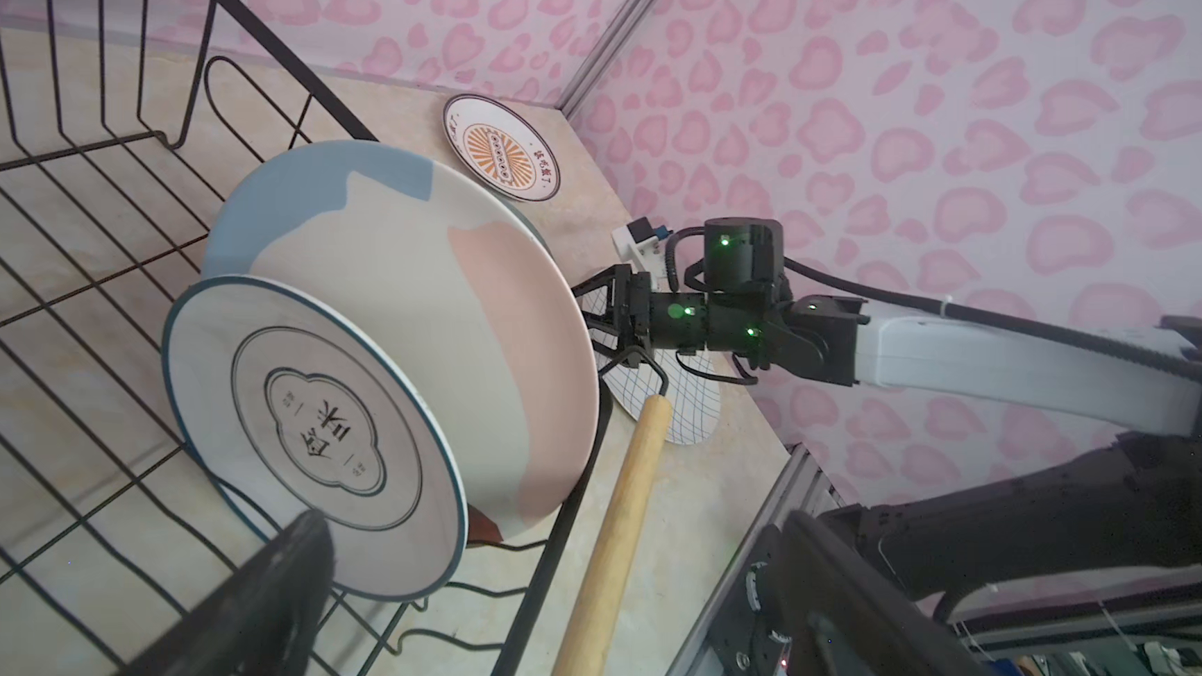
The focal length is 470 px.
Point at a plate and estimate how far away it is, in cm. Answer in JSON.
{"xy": [306, 420], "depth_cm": 25.5}
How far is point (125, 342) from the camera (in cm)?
31.5
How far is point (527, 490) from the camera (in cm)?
28.2
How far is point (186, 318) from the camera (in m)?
0.241
